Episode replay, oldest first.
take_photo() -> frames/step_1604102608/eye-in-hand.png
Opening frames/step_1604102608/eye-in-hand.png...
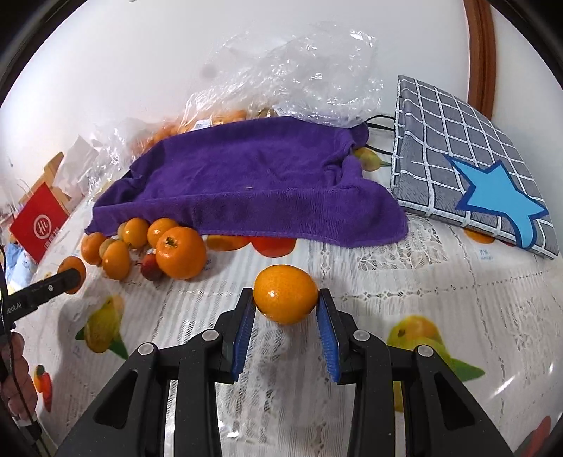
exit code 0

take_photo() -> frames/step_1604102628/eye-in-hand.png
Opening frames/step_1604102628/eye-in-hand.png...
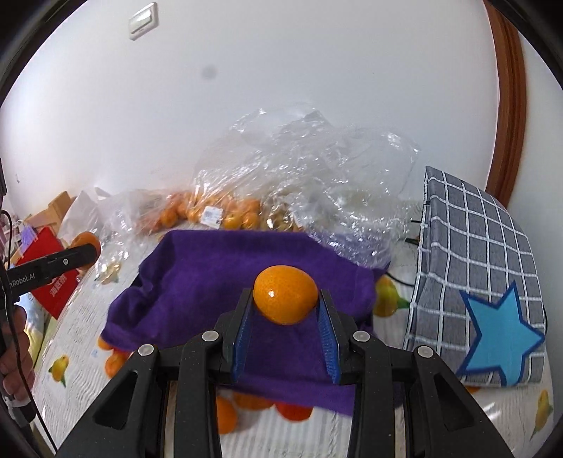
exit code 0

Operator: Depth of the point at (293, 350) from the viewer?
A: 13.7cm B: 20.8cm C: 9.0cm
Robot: B: 20.8cm
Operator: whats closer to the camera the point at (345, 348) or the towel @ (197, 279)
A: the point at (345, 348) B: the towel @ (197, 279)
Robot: A: the point at (345, 348)
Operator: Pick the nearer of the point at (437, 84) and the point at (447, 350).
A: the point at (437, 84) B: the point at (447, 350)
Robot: B: the point at (447, 350)
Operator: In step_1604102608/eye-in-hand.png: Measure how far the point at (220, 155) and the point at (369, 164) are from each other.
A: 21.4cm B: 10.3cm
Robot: A: 21.4cm
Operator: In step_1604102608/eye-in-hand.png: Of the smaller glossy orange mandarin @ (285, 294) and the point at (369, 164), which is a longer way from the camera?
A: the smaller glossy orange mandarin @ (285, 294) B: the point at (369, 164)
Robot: B: the point at (369, 164)
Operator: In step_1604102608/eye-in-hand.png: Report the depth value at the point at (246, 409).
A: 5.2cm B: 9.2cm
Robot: B: 9.2cm
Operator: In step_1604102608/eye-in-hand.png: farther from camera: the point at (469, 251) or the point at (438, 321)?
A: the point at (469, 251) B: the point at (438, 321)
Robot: A: the point at (469, 251)
